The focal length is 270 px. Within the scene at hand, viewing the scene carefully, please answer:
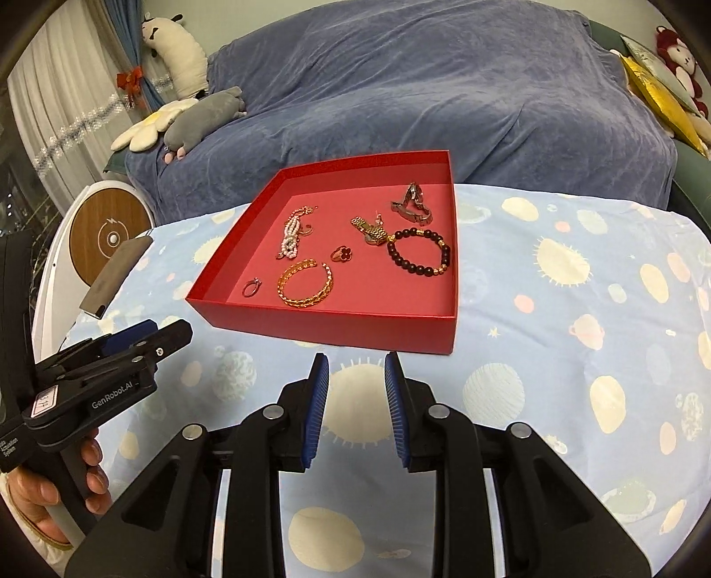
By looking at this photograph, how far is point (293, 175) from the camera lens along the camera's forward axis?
368 mm

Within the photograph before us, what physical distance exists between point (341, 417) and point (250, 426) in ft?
0.406

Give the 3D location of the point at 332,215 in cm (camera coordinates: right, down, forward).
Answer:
(-3.0, -9.2, 33.6)

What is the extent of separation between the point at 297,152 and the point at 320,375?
0.795m

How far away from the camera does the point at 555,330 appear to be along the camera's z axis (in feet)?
0.580

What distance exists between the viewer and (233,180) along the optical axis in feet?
2.760

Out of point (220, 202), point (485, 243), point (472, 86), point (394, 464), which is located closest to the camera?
point (394, 464)

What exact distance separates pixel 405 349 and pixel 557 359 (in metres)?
0.122

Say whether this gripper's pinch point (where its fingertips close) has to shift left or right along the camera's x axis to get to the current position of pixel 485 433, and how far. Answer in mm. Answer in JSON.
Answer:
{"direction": "right", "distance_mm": 40}

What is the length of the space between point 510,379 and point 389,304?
117 mm

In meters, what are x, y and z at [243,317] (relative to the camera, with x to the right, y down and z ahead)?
(-0.095, 0.024, 0.217)

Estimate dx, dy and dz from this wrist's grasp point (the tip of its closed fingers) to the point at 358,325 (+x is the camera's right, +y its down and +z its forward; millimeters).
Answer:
(1, -12, 52)

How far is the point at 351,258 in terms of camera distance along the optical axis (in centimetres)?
27.7

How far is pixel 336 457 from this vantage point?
0.161m

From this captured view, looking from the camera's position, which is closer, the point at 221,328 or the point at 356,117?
the point at 221,328

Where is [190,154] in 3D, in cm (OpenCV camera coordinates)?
(-67.0, -54.4, 86.7)

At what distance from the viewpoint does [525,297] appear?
0.204m

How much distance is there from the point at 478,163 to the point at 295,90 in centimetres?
85.2

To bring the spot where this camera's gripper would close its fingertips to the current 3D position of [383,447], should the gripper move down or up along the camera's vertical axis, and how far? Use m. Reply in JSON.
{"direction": "down", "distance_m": 0.070}

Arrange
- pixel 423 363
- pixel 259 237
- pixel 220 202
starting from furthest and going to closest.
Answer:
pixel 220 202, pixel 259 237, pixel 423 363

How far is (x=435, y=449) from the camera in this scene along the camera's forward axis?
0.217 feet

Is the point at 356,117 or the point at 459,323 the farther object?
the point at 356,117

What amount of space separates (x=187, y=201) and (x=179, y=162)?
0.182 metres

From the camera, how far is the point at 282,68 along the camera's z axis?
3.114 ft

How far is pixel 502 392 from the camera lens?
162 mm

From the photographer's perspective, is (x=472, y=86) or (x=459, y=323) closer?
(x=459, y=323)

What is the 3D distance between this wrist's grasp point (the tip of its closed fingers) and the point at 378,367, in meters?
0.074
